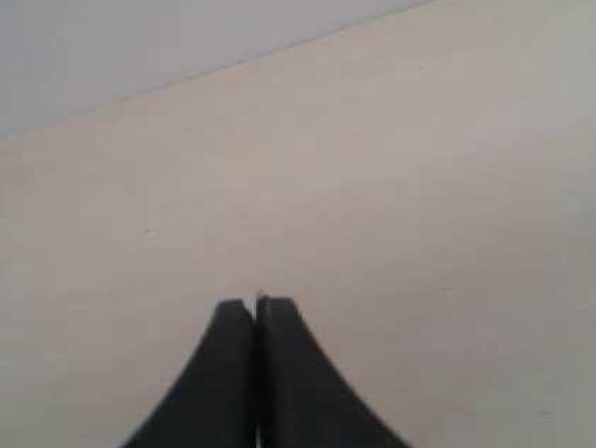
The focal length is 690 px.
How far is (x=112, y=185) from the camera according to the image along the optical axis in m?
0.550

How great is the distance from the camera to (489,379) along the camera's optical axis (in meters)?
0.341

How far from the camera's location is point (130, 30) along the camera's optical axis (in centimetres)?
61.6

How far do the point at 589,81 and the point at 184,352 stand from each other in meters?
0.340

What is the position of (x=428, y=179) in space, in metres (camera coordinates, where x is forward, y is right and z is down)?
(0.464, 0.085, -0.030)

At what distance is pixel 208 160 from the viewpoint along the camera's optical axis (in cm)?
54.4

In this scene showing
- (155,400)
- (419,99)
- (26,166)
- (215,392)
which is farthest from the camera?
(26,166)

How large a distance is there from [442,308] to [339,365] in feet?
0.206

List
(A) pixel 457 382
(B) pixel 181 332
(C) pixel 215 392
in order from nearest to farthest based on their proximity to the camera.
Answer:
(C) pixel 215 392 < (A) pixel 457 382 < (B) pixel 181 332

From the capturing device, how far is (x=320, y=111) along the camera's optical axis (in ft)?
1.842

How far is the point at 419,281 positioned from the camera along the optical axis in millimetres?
396

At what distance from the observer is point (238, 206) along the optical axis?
1.600 ft

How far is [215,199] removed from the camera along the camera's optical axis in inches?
19.75

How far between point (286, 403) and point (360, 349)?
0.289m

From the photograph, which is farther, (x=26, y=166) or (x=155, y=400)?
(x=26, y=166)

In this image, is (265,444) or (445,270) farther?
(445,270)

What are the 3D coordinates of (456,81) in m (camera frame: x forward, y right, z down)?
(0.551, 0.124, -0.112)

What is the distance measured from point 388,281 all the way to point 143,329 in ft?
0.480

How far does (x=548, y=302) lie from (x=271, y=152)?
239 millimetres

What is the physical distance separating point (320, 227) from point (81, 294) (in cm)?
16.2

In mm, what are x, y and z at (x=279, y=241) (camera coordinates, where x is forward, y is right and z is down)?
(448, -12, 11)

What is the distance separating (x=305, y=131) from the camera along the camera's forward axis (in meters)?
0.544

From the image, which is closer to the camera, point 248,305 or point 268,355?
point 268,355
